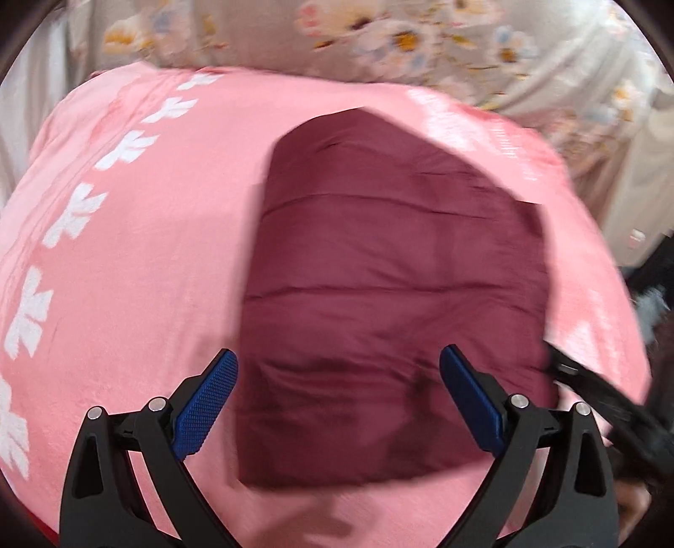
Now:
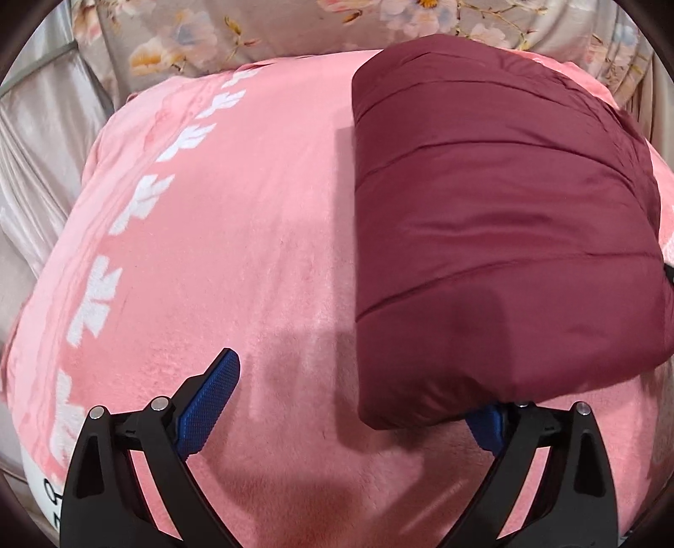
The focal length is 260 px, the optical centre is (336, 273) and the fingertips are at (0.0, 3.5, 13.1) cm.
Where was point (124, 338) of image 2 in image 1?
[57, 366]
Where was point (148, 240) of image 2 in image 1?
[77, 266]
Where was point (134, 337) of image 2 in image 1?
[65, 368]
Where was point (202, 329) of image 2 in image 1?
[120, 378]
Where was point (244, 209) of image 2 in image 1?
[161, 262]
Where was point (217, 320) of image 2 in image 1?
[132, 373]
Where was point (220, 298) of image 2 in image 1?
[134, 353]
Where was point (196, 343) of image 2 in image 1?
[116, 389]
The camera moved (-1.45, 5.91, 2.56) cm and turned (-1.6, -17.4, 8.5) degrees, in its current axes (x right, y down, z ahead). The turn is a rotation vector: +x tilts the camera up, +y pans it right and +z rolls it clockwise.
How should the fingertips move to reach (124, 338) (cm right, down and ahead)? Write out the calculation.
In image 1: (57, 366)
Lens distortion: too large to triangulate
Depth by eye ≈ 16.0 cm
Right of the camera ≈ -18.0 cm
Down from the camera ≈ 5.6 cm
Offset = (right, down, depth) − fingertips = (-18.0, 5.6, 16.0) − (0.0, 3.5, 13.1) = (-18.0, 2.1, 2.9) cm
Would the fingertips close on that exact spot? no
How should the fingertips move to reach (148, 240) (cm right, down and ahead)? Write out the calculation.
In image 1: (77, 266)
Lens distortion: too large to triangulate
Depth by eye ≈ 21.8 cm
Right of the camera ≈ -19.8 cm
Down from the camera ≈ -3.4 cm
Offset = (right, down, depth) − fingertips = (-19.8, -3.4, 21.8) − (0.0, 3.5, 13.1) = (-19.8, -6.9, 8.7) cm
Would the fingertips close on that exact spot? no
